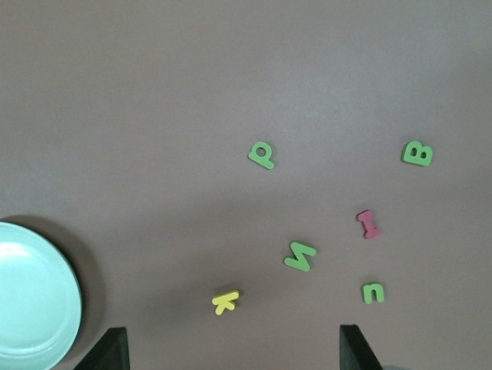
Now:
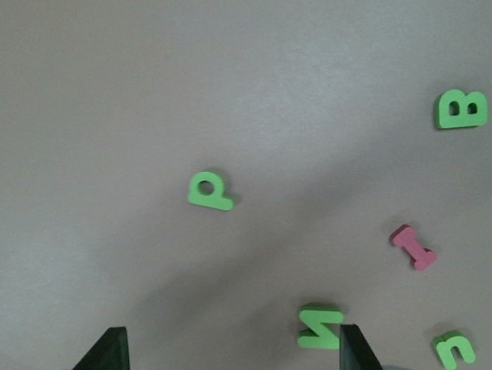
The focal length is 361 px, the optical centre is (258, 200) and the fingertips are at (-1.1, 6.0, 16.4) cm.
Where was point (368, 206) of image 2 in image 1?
[350, 193]
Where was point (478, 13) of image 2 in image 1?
[442, 103]
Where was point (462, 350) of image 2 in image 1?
[378, 293]
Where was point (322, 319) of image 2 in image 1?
[303, 250]
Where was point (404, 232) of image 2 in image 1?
[365, 214]
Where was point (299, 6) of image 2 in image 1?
[347, 66]
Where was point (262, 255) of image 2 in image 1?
[280, 202]
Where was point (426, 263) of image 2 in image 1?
[373, 235]
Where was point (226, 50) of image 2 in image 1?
[297, 77]
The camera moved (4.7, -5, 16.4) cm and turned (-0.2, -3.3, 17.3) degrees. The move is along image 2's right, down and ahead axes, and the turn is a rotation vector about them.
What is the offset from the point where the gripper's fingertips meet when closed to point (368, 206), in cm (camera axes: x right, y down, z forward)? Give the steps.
Same point in image 1: (350, 193)
Lens distortion: small
Corrected for the turn = (350, 193) rotated by (0.2, 3.3, -17.3) degrees = (366, 161)
Disparity in y = 161 − 206 = -45 px
Pixels from centre = 161 − 200 = -39 px
Depth = (focal length × move down − pixels from centre × move ahead) ÷ disparity = (361 × (-5) − (-39) × 16.4) ÷ (-45) = (-1805 − (-639.6)) ÷ (-45) = -1165.4 ÷ (-45) = 25.9 cm
Right of the camera = (x − centre x) × depth ÷ focal length = (368 − 258) × 25.9 ÷ 361 = 7.9 cm
Down from the camera = (y − centre y) × depth ÷ focal length = (206 − 200) × 25.9 ÷ 361 = 0.4 cm
Offset = (right, down, depth) − fingertips = (7.9, 0.4, 25.9) − (-1.1, 6.0, 16.4) = (9.0, -5.6, 9.5) cm
If I closed now, would that point be between the fingertips? no
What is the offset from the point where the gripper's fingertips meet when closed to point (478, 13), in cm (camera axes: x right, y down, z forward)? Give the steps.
Same point in image 1: (442, 103)
Lens distortion: small
Corrected for the turn = (442, 103) rotated by (0.2, 3.3, -17.3) degrees = (430, 44)
Disparity in x = 430 − 478 = -48 px
Pixels from centre = 430 − 258 = 172 px
Depth = (focal length × move right − pixels from centre × move ahead) ÷ disparity = (361 × 4.7 − 172 × 16.4) ÷ (-48) = (1696.7 − 2820.8) ÷ (-48) = -1124.1 ÷ (-48) = 23.4 cm
Right of the camera ≈ 14.5 cm
Down from the camera ≈ -12.3 cm
Offset = (right, down, depth) − fingertips = (14.5, -12.3, 23.4) − (-1.1, 6.0, 16.4) = (15.6, -18.3, 7.0) cm
If I closed now, would that point be between the fingertips? no
